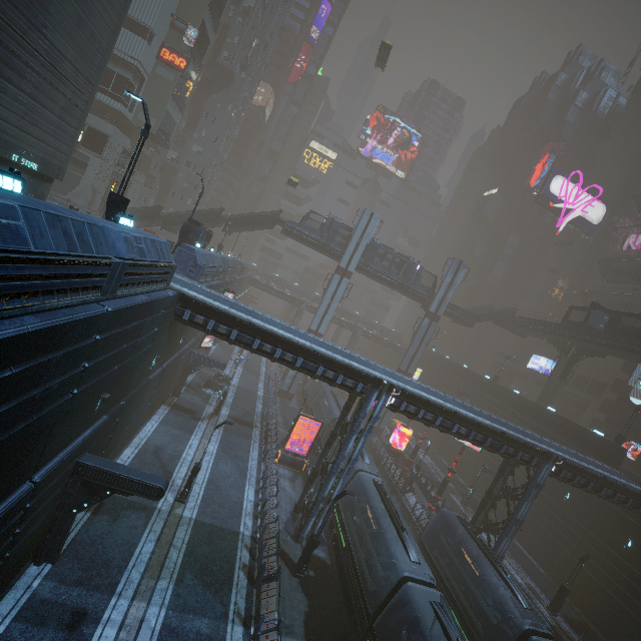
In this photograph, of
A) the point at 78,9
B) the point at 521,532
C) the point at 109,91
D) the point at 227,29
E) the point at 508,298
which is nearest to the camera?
the point at 78,9

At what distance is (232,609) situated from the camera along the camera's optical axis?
49.1 ft

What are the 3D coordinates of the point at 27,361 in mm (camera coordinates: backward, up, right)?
(-6984, -884, -6384)

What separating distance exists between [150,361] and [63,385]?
31.4 feet

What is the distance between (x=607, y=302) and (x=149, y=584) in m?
68.4

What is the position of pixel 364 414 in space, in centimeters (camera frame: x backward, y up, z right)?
(-1964, -574, 267)

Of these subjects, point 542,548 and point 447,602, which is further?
point 542,548

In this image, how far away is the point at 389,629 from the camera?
1487 centimetres

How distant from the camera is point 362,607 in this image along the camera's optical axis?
1608 cm

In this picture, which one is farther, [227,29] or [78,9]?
[227,29]

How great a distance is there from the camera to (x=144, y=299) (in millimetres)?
12328

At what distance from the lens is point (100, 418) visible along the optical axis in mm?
14133

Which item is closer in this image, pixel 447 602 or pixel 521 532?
pixel 447 602

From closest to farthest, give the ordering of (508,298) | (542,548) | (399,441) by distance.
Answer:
(542,548) → (399,441) → (508,298)

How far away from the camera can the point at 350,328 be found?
70750mm

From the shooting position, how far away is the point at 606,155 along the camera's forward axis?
6469 centimetres

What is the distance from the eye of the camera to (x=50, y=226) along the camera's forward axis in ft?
23.1

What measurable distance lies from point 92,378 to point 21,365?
162 inches

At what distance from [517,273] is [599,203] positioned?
20.6 meters

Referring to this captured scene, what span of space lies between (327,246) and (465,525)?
3260cm

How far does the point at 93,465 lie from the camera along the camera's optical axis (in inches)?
506

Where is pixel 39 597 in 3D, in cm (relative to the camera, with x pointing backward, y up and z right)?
(-1223, -1057, -1072)

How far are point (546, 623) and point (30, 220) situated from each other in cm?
3787
